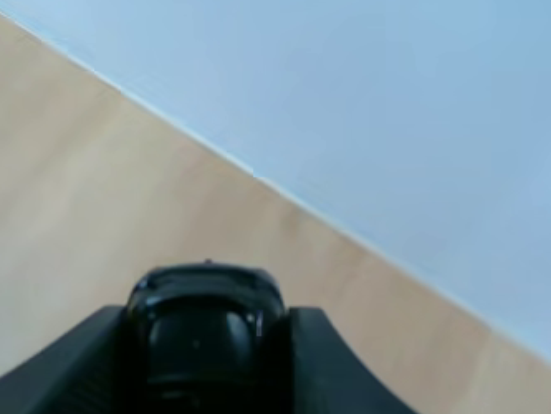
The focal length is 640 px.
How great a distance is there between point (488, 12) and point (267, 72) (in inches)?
4.51

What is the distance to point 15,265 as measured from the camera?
0.341 m

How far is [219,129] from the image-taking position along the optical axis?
1.235ft

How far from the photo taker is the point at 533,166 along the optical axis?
0.862 feet

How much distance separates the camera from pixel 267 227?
364mm

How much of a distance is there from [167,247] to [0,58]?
15.9 centimetres

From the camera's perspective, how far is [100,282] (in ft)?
1.123

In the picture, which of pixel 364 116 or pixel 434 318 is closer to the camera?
pixel 364 116

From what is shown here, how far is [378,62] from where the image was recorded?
0.863 ft

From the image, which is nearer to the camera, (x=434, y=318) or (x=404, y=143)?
(x=404, y=143)

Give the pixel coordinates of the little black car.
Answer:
(206,383)

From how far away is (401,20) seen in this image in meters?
0.241

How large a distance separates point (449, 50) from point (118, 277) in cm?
20.6

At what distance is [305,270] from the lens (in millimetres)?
358

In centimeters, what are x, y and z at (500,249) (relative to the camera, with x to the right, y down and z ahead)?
(11.4, 2.1, 32.5)

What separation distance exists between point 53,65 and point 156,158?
89mm

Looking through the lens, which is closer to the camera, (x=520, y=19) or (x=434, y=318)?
(x=520, y=19)

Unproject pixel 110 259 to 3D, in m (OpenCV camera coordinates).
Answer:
(-0.088, 0.027, 0.348)
